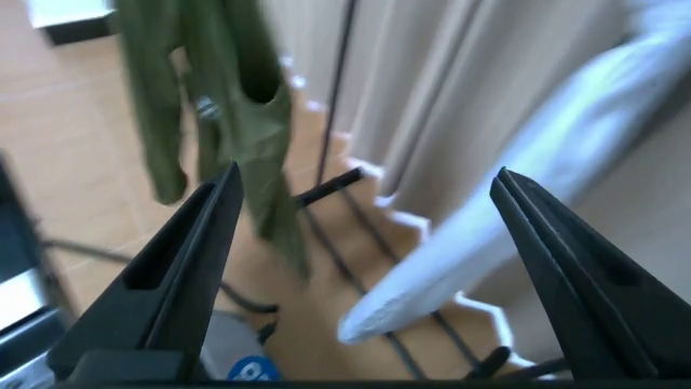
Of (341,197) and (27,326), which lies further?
(341,197)

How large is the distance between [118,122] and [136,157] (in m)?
0.181

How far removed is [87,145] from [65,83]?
354 mm

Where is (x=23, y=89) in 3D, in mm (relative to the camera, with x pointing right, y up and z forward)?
(-1250, 413, 1347)

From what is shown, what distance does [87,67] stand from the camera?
4.686 ft

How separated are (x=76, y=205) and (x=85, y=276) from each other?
26.1 cm

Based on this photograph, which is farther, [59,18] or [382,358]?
[59,18]

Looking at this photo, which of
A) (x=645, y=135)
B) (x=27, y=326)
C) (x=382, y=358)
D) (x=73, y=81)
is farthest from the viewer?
(x=73, y=81)

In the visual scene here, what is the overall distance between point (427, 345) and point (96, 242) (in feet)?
3.428

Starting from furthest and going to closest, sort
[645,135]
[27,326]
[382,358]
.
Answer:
[382,358], [645,135], [27,326]

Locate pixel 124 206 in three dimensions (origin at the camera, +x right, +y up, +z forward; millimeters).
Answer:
(-717, -39, 1137)

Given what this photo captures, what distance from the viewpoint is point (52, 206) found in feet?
3.657

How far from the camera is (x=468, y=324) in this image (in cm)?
105.0

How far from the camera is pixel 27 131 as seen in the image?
1.252 metres

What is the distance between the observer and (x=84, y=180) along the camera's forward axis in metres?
1.173

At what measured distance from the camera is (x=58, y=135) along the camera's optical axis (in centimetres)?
125.3

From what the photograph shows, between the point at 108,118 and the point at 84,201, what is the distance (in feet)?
1.179

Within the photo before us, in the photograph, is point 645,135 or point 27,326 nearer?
point 27,326

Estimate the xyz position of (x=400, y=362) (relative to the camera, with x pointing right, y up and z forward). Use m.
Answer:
(0.157, -0.466, 0.969)

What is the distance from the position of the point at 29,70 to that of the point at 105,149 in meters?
0.556

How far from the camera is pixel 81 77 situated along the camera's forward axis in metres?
1.399

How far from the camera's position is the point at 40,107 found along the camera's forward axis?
130.9 cm

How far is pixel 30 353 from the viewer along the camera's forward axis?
1.134ft
